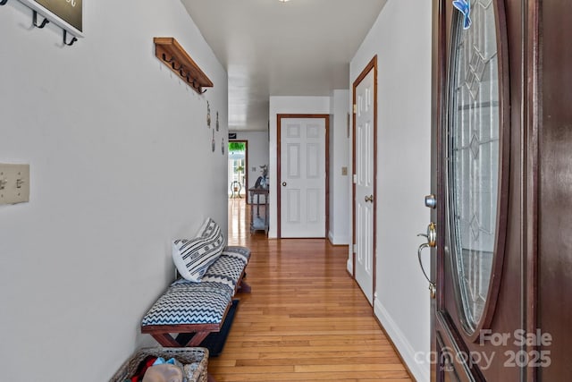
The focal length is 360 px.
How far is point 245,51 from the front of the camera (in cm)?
366

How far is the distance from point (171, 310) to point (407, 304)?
134cm

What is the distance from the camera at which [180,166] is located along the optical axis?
2.52 meters

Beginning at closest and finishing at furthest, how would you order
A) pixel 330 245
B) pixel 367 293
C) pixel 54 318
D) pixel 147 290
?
pixel 54 318
pixel 147 290
pixel 367 293
pixel 330 245

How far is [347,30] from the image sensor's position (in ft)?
10.2

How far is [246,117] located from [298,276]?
5.33 meters

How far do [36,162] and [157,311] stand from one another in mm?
1052

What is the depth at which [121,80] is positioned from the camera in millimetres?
1614

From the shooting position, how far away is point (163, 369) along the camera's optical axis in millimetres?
1519

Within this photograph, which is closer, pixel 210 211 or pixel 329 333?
pixel 329 333

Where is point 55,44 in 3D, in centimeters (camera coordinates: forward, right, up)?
(115, -74, 47)

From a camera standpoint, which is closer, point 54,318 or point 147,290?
point 54,318

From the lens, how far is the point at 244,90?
5.50 metres

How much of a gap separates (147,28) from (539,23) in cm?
195

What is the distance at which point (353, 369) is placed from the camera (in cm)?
209

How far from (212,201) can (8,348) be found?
8.65 feet

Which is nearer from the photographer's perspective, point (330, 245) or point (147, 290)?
point (147, 290)

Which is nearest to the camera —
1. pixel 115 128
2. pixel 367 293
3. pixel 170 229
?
pixel 115 128

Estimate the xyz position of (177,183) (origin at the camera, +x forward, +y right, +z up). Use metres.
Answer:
(2.44, -0.74, 0.05)

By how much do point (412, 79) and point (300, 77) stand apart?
109 inches

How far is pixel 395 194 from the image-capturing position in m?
2.39

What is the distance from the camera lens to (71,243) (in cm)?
123

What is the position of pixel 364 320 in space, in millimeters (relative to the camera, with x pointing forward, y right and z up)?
(2795, 610, -1011)
